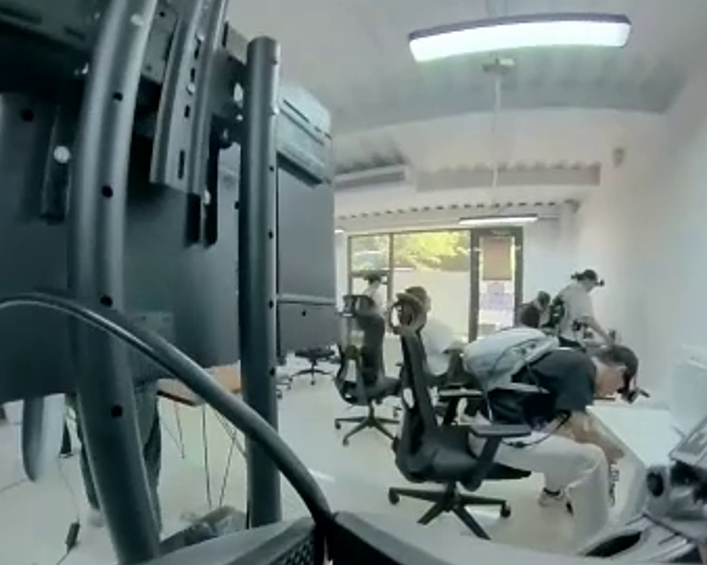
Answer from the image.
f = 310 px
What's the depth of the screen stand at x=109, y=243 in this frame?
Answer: Approx. 22.6 cm.
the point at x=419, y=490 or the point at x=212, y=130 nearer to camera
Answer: The point at x=212, y=130.
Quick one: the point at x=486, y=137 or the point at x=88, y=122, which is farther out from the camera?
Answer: The point at x=486, y=137.
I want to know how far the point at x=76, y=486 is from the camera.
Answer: Approx. 130.1 cm.
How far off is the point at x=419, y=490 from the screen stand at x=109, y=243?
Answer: Approx. 187.1 cm.
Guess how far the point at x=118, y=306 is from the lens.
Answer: Approx. 22.8 cm.
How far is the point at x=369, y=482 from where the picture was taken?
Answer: Approx. 182.6 cm.
